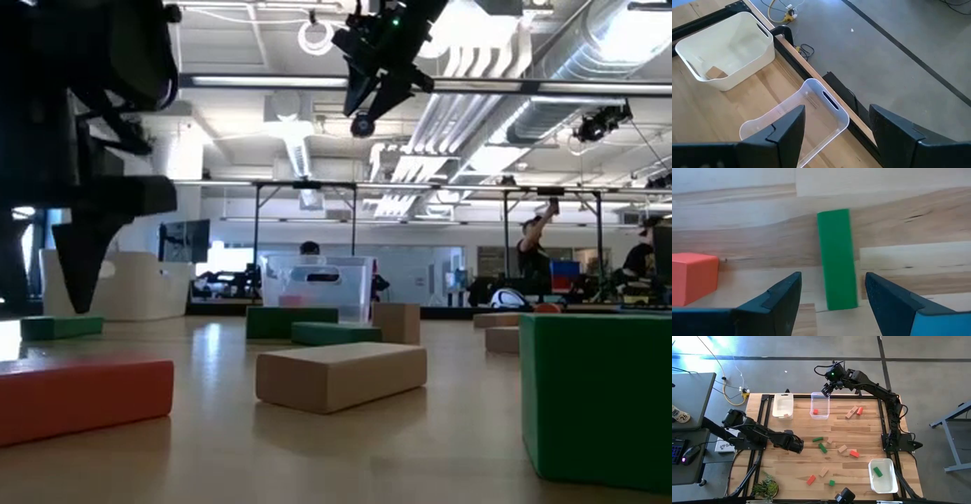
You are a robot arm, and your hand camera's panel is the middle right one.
**Question:** Where do I need to move, side to side and up and down, to be pointing at the green bar at pixel (835, 259)?
**Answer:** 1mm left, then 14mm up

**Question:** How far forward, along the gripper's axis, is the green bar at pixel (835, 259) from the tips of the jaws?
**Answer:** 5mm

